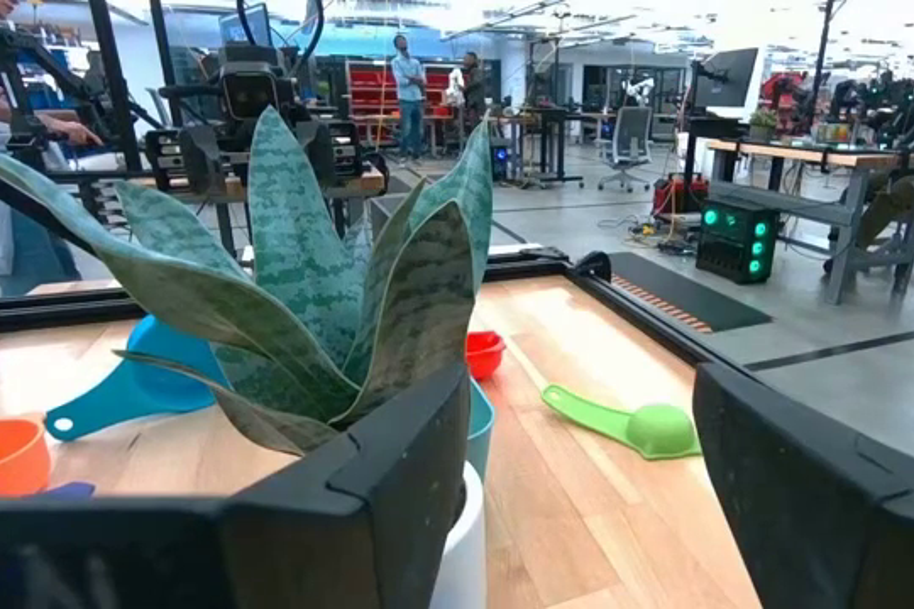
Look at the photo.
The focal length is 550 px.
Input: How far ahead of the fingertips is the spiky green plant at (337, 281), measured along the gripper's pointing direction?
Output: 8.0cm ahead.
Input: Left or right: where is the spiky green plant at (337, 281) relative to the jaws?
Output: For the spiky green plant at (337, 281), it's left.
